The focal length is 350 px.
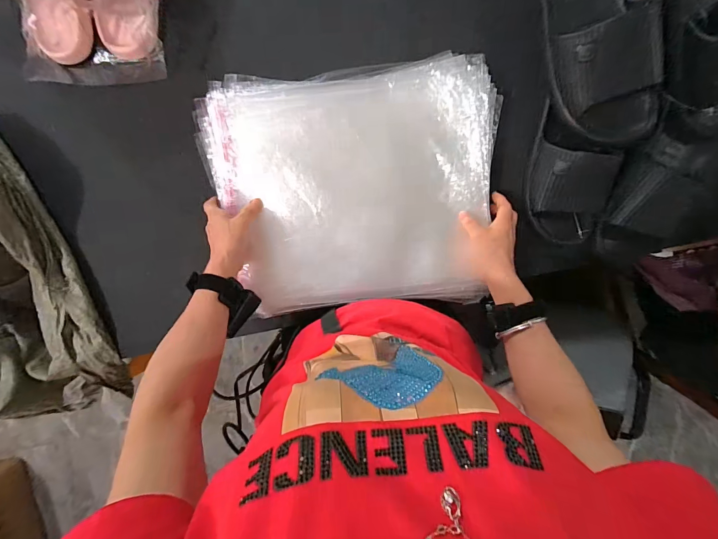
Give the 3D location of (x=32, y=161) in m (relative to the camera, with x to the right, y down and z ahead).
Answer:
(-0.501, -0.165, 0.528)

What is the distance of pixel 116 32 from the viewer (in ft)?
1.638

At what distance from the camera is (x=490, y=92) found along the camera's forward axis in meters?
0.472

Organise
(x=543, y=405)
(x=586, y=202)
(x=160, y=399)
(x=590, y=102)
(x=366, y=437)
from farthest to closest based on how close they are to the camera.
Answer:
(x=586, y=202) → (x=590, y=102) → (x=543, y=405) → (x=160, y=399) → (x=366, y=437)

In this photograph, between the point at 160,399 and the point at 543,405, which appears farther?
the point at 543,405

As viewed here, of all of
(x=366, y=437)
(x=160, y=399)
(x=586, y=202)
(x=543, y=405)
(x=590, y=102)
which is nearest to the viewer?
(x=366, y=437)

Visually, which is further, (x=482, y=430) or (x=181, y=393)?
(x=181, y=393)

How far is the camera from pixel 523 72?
1.670ft

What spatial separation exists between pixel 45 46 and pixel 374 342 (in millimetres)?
617

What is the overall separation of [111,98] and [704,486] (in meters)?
0.765

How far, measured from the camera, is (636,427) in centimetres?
90.9

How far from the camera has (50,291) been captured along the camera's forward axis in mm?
533

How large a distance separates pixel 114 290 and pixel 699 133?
901mm

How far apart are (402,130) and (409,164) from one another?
47 mm

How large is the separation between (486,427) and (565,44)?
19.80 inches

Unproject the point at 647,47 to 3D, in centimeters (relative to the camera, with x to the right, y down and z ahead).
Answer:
(35.0, -26.8, 43.1)

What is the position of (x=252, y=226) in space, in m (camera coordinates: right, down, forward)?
(-0.160, -0.065, 0.517)

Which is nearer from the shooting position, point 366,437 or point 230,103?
point 366,437

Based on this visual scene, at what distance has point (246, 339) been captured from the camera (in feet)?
4.383

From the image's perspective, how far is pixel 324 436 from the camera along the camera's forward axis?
20.7 cm

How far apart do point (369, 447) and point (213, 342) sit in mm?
245

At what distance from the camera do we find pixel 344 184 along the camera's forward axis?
51.5cm

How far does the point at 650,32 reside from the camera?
42.5 centimetres
